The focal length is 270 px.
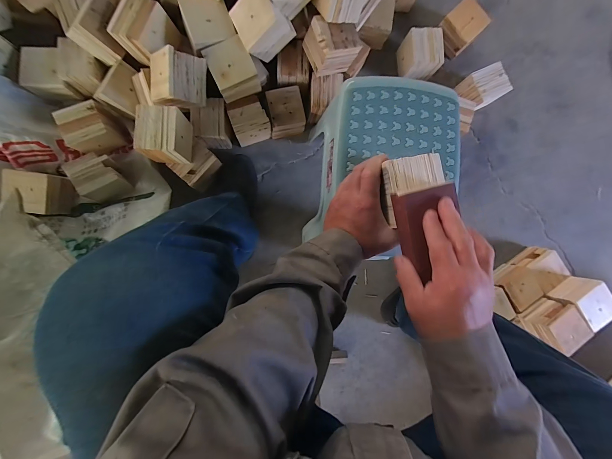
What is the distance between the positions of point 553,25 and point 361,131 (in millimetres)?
909

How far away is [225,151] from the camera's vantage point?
73.6 centimetres

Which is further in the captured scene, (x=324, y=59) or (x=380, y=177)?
(x=324, y=59)

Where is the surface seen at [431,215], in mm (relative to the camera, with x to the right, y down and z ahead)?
(149, -17, 318)

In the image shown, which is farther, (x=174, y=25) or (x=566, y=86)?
(x=566, y=86)

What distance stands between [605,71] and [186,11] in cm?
122.7

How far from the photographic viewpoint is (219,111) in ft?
2.145

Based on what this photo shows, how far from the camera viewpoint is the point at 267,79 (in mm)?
688

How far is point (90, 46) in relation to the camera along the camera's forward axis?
63.2 cm

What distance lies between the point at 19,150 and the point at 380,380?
115.1cm

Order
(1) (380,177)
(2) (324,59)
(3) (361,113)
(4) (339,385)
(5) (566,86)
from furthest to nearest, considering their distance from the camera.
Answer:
(5) (566,86) → (4) (339,385) → (2) (324,59) → (3) (361,113) → (1) (380,177)

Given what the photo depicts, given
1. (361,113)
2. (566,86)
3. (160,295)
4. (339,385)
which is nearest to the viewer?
(160,295)

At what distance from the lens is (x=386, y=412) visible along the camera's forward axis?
75.3 centimetres

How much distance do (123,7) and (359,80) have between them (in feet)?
1.773

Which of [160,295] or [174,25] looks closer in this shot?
[160,295]

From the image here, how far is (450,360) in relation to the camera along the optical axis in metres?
0.272

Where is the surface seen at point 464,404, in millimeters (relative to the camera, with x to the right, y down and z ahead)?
(154, 170, 260)

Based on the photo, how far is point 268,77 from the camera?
2.253 feet

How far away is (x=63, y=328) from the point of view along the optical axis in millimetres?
202

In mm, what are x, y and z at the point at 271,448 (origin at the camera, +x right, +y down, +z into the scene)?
(-26, 162, 197)

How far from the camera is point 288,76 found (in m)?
0.669

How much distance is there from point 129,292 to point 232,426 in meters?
0.132

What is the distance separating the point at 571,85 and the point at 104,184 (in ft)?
4.434
